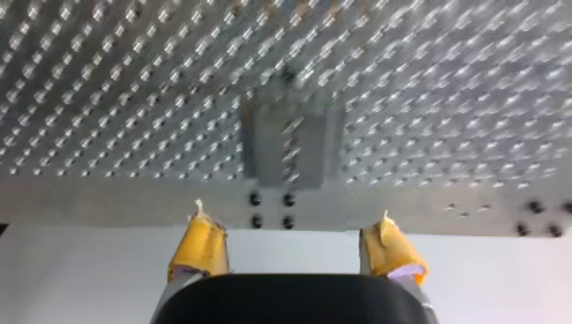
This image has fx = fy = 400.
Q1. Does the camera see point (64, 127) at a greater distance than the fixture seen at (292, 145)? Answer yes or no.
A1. yes

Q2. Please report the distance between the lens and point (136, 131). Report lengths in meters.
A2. 0.309

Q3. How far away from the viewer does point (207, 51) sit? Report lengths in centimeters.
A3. 26.5

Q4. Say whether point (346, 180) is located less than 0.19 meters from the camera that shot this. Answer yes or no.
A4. no

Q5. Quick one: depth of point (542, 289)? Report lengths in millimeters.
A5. 832

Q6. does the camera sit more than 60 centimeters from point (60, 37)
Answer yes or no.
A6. no

